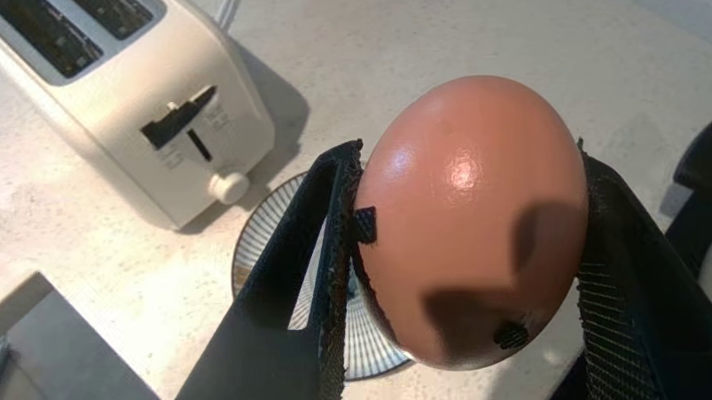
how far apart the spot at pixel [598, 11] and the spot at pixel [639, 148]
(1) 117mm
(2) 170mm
2
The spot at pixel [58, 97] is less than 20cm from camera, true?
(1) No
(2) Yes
1
